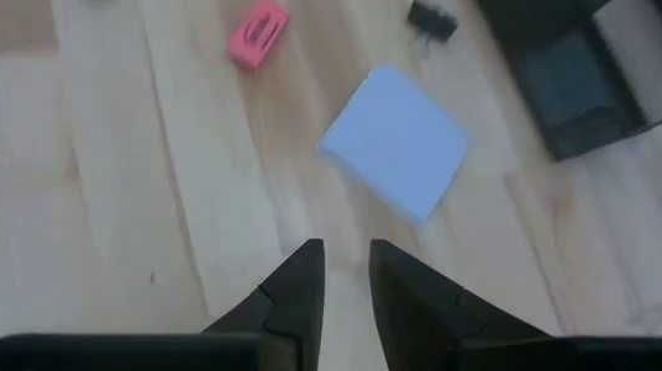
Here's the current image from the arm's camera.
(1) Tell me the distance from the camera to the eraser at (x=257, y=31). I need it in mm. A rough figure will do. Digits only.
Solution: 232
(2) Tell me the distance from the camera to the spot at pixel (x=298, y=121). I need it in mm. A rough figure will do. Digits only.
Solution: 232
(3) Tell me the distance from the camera to the clip at (x=430, y=16). I need it in mm. A rough figure will do. Digits only.
Solution: 272
(4) Tell me the distance from the camera to the spot at pixel (x=561, y=102). I need it in mm. A rough figure will do. Digits only.
Solution: 301
(5) Tell me the distance from the camera to the organizer at (x=588, y=52). I need it in mm. A rough figure will do. Digits only.
Solution: 329
(6) Tell me the distance from the camera to the spot at pixel (x=483, y=174). I need it in mm. A rough figure will do. Digits only.
Solution: 266
(7) What's the depth of the spot at pixel (x=453, y=21) in this frame (mm)? A rough figure will do. Digits only.
Solution: 274
(8) Which is the far one, the spot at pixel (x=330, y=274) or the spot at pixel (x=637, y=194)?
Solution: spot at pixel (x=637, y=194)
